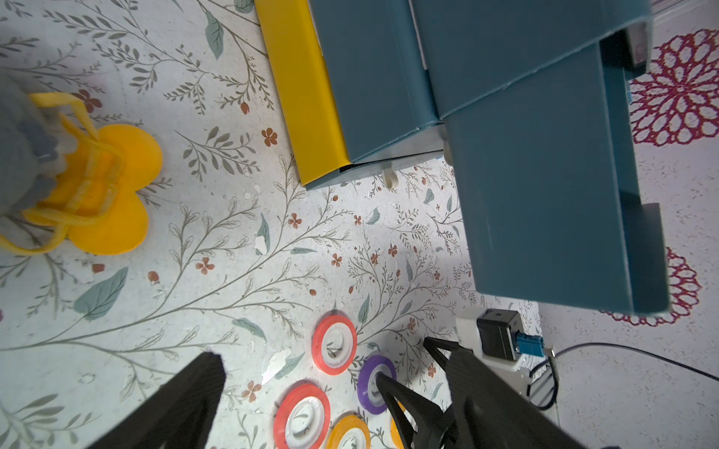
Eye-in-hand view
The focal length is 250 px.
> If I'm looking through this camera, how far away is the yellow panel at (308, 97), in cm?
20.9 centimetres
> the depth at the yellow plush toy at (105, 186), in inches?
6.2 inches
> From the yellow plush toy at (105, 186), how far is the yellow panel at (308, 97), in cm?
15.1 centimetres
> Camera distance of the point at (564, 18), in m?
0.090 metres
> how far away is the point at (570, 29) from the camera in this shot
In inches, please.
3.5 inches
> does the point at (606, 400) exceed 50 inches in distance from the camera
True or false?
false
